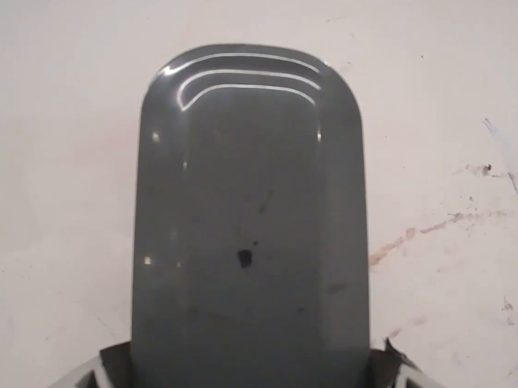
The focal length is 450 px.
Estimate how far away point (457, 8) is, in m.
0.201
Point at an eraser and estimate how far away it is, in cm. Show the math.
Location: (246, 274)
Endpoints: (132, 292), (368, 292)
Size in pixels = 368 - 132 = 236 px
True size: about 5.8 cm
Distance = focal length * true size / size in pixels = 450 * 5.8 / 236 = 11.1 cm
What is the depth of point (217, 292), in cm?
10.8
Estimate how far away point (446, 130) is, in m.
0.202
